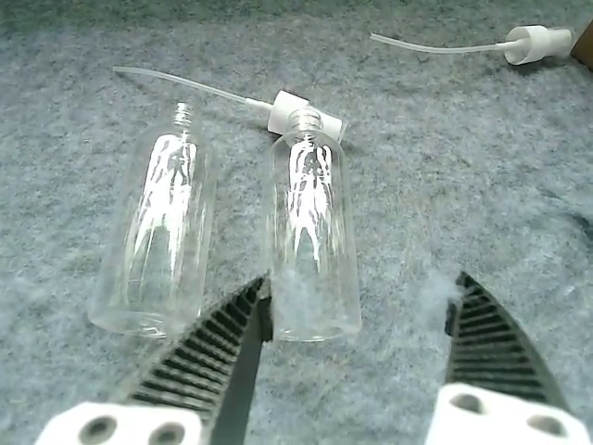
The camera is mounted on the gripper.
Camera distance of the surface at x=44, y=394?
6.7 inches
Camera distance of the surface at x=502, y=38?
11.5 inches
Camera distance of the surface at x=223, y=15?
11.3 inches
